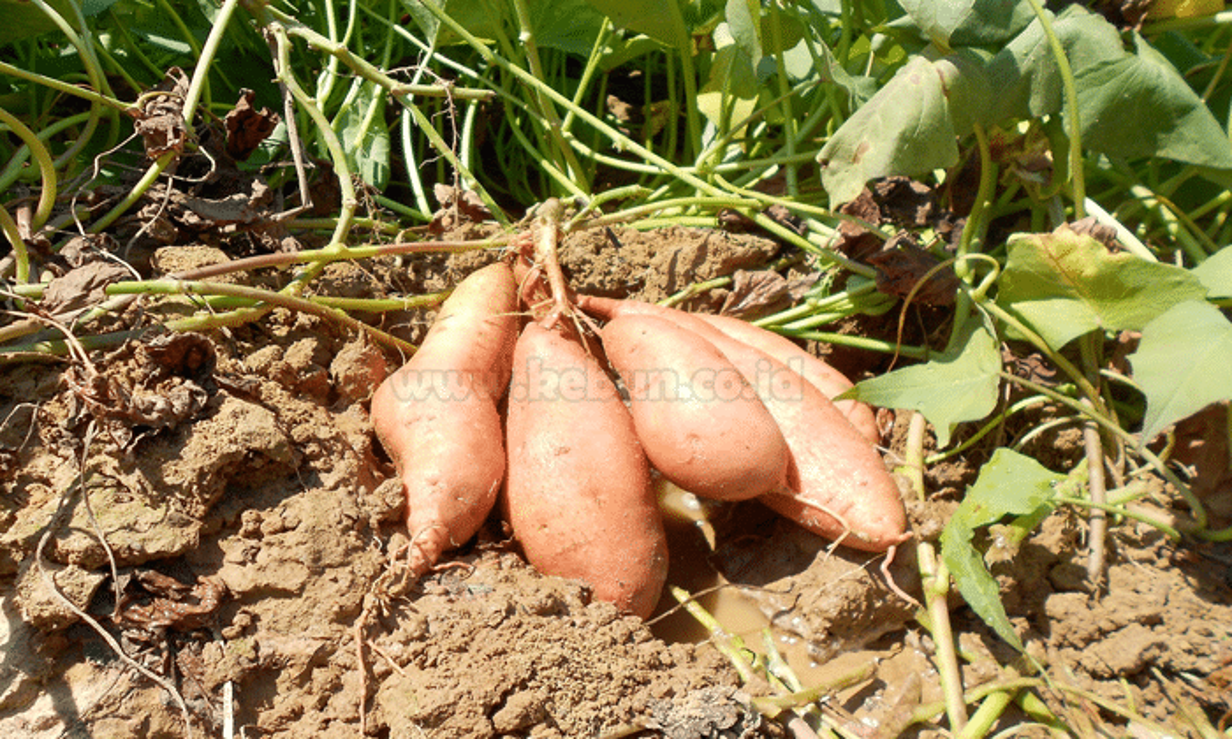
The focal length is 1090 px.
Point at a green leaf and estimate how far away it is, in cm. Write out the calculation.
Position in the image: (1086, 287)
Endpoints: (1002, 280), (1204, 294)
Size in pixels = √((1204 - 1002)² + (294 - 280)²) = 202 px
True size ≈ 9.4 cm
Depth = focal length · true size / size in pixels = 1090 · 9.4 / 202 = 50.7 cm
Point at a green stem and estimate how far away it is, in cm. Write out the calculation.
Position in the image: (937, 588)
Endpoints: (912, 416), (954, 732)
Size in pixels = √((954 - 912)² + (732 - 416)²) = 319 px
True size ≈ 14.1 cm
Depth = focal length · true size / size in pixels = 1090 · 14.1 / 319 = 48.2 cm
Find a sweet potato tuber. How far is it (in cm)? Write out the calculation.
Position in the image: (814, 444)
Endpoints: (581, 296), (902, 539)
Size in pixels = √((902 - 581)² + (539 - 296)²) = 403 px
True size ≈ 19.1 cm
Depth = focal length · true size / size in pixels = 1090 · 19.1 / 403 = 51.7 cm
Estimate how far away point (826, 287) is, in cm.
59.5
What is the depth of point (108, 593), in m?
0.44
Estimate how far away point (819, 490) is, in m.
0.52
